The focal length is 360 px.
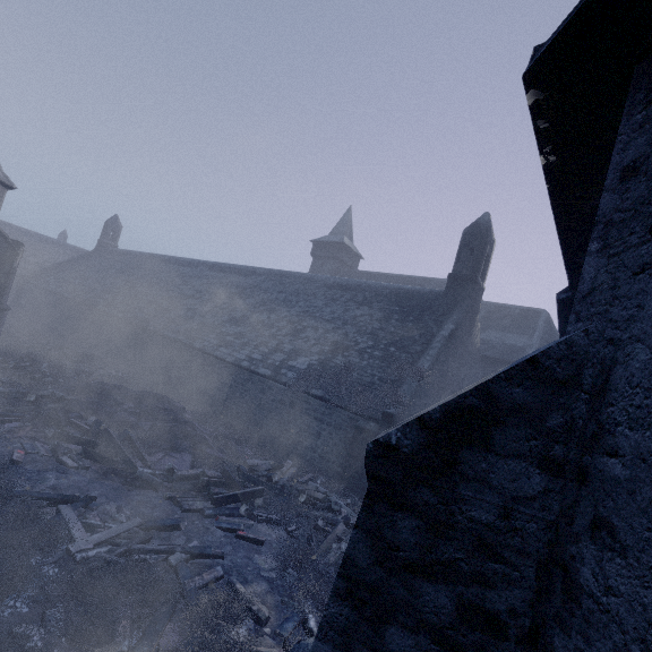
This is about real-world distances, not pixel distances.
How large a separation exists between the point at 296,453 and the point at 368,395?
3761 millimetres

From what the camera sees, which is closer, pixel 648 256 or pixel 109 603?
pixel 648 256

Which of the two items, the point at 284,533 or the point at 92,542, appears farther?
the point at 284,533

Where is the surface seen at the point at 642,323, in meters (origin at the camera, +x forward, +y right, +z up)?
(2.12, 1.77, 0.01)

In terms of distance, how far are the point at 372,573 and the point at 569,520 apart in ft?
4.07

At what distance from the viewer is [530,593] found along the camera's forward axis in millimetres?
2138

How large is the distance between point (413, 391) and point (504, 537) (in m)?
10.7

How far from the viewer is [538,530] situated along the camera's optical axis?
2177mm

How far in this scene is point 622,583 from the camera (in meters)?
1.79

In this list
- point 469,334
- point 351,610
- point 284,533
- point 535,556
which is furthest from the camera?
point 469,334

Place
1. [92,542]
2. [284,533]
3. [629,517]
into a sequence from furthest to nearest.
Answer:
[284,533]
[92,542]
[629,517]

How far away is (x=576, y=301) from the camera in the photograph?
267 cm

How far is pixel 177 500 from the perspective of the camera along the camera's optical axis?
841cm

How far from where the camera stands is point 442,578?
226 cm

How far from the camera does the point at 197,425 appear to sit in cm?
1343

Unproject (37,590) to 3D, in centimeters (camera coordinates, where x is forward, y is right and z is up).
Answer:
(502, -419, -385)

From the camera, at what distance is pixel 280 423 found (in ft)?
47.5

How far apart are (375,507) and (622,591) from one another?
4.16 feet

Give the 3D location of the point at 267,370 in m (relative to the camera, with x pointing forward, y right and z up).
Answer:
(15.45, -2.54, -1.96)

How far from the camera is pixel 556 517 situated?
2153 millimetres

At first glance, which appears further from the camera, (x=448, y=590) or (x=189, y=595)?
(x=189, y=595)

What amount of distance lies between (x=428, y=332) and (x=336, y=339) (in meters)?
4.01

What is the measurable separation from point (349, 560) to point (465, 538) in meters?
0.77
